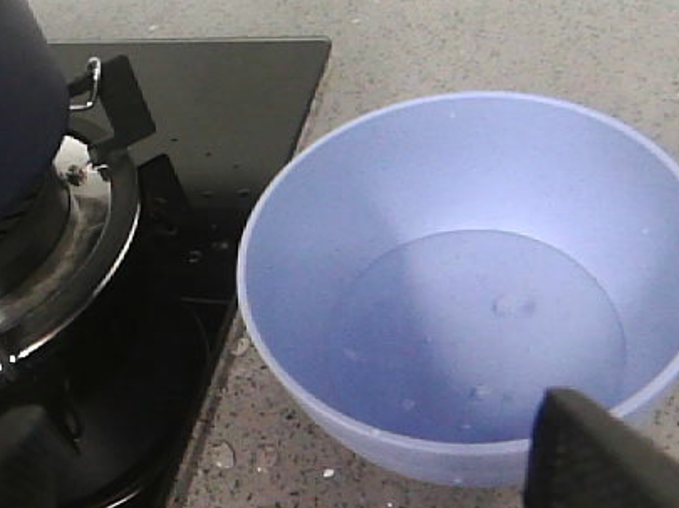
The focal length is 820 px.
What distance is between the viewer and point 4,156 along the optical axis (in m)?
0.304

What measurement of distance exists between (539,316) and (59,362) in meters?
0.195

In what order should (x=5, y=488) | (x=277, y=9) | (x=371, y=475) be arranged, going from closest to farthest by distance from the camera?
(x=5, y=488), (x=371, y=475), (x=277, y=9)

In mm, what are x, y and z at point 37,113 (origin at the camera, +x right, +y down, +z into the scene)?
(-119, -56, 318)

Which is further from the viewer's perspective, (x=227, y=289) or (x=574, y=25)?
(x=574, y=25)

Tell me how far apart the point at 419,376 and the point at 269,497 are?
69 mm

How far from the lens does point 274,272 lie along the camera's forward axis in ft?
0.944

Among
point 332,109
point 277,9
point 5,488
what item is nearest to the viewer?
point 5,488

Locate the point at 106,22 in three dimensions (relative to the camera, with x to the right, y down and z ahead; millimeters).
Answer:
(-152, -151, 528)

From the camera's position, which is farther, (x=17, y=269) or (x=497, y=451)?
(x=17, y=269)

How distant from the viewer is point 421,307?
320mm

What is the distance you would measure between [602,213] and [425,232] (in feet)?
0.219

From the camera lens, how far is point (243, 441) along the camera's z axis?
0.310m

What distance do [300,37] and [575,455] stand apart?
40.4 cm

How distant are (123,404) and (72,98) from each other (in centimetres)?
14.7

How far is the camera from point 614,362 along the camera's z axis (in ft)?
0.955

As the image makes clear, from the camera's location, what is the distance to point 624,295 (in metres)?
0.305

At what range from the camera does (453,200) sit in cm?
32.8

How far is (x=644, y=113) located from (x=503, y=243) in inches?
4.58

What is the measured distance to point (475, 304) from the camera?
1.050 ft

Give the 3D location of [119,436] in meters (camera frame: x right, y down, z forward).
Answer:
(-0.084, 0.070, 0.313)

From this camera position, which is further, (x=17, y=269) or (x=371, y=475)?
(x=17, y=269)

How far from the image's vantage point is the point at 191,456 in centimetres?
31.0
